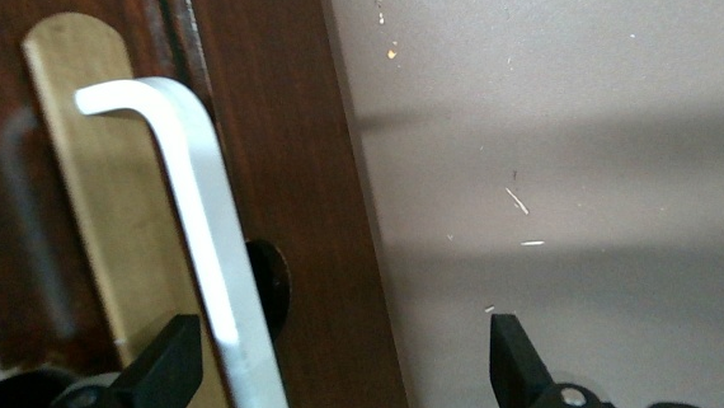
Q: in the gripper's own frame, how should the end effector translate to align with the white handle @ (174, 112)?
left by 4.0 cm; up by 7.3 cm

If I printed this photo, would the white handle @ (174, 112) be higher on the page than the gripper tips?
yes

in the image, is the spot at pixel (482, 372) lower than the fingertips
yes

